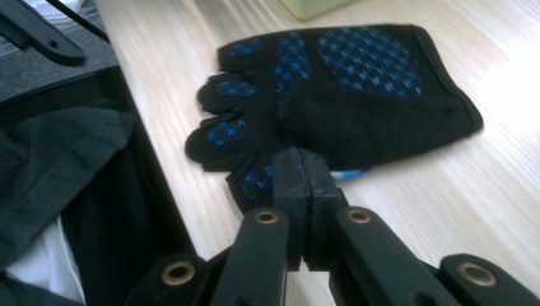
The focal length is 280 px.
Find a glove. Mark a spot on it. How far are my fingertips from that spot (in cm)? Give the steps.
Where the fingertips would meet: at (291, 169), depth ≈ 11.2 cm
Glove: at (345, 92), depth ≈ 13.1 cm
Forward = object depth − fingertip depth = 13.1 − 11.2 = 1.9 cm
Right of the fingertips ≈ 2.7 cm
Down from the fingertips ≈ -3.5 cm
Distance = √(forward² + right² + down²) = √(1.9² + 2.7² + (-3.5)²) = 4.8 cm
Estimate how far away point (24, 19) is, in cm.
11.0
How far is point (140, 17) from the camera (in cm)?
16.4
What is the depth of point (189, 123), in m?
0.134
